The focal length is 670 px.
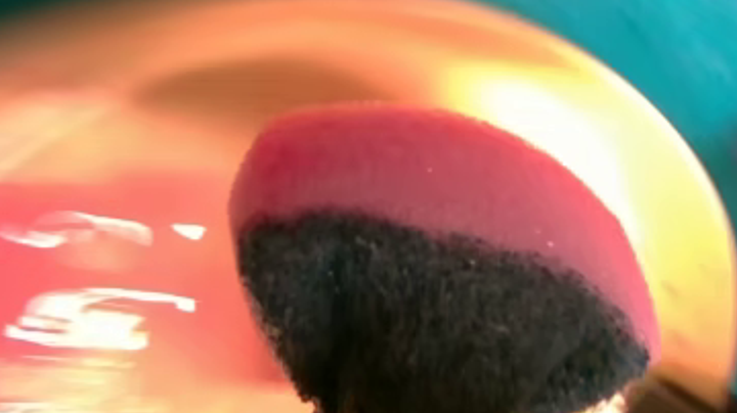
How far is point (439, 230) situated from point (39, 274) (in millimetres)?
68

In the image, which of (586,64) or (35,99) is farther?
(586,64)

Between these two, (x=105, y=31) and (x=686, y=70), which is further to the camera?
(x=686, y=70)

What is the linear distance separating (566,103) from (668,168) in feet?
0.103

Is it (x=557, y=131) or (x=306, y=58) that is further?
(x=557, y=131)

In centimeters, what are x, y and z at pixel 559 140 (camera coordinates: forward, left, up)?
(12.8, -3.7, 1.3)

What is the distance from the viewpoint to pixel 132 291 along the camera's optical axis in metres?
0.110

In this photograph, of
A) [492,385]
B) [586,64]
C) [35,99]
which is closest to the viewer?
[492,385]

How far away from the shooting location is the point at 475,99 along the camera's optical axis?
0.117 meters

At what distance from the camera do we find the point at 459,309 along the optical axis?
6.9cm

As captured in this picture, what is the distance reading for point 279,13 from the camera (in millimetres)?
101

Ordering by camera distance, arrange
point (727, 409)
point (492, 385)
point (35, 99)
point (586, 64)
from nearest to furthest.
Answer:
point (492, 385), point (35, 99), point (586, 64), point (727, 409)

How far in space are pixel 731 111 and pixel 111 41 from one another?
0.396ft

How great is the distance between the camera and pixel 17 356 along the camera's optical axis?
0.111 metres

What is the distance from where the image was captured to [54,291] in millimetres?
107

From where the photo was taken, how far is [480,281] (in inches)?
2.73

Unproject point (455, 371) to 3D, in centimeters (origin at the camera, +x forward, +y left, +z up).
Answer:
(7.0, -0.9, -1.7)

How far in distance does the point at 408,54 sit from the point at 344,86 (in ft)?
0.039

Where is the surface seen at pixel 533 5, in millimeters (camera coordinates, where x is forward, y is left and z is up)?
(114, -29, 35)

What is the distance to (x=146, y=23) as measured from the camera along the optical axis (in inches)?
3.76

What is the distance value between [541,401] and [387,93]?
5.6 cm

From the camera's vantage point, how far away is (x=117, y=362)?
11.6cm
